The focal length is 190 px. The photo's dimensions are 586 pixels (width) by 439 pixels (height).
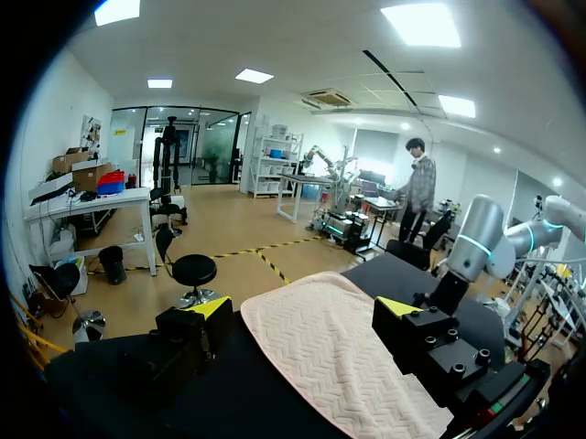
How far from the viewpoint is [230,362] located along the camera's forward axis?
0.909ft

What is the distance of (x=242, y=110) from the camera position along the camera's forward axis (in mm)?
4418

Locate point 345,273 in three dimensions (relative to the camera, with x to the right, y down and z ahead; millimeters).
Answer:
(155, 158, 655)

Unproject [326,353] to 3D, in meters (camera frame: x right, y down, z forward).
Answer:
(0.051, 0.255, 0.332)

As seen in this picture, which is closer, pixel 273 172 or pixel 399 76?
pixel 399 76

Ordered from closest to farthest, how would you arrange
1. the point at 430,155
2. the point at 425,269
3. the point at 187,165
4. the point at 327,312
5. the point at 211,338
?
the point at 211,338, the point at 327,312, the point at 425,269, the point at 430,155, the point at 187,165

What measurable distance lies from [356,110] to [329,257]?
3.407 m

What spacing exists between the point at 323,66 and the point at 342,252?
2.750m

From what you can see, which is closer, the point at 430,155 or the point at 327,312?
the point at 327,312

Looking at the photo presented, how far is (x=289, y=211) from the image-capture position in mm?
3747

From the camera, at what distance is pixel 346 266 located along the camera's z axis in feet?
7.353

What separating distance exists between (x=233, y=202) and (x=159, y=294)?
2.815m

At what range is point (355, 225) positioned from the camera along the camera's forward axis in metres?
2.621

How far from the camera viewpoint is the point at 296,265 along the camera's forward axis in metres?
2.081

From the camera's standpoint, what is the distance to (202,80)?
2.552 metres

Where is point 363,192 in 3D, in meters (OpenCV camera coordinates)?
(0.827, -0.469, 2.448)

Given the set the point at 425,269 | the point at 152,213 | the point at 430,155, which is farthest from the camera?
the point at 430,155

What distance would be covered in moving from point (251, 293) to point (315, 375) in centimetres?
138.0

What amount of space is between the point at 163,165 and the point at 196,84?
2.160m

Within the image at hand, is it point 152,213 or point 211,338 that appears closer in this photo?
point 211,338

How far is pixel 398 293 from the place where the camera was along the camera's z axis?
573mm

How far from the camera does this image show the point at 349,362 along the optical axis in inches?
12.29

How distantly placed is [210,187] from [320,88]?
12.044ft
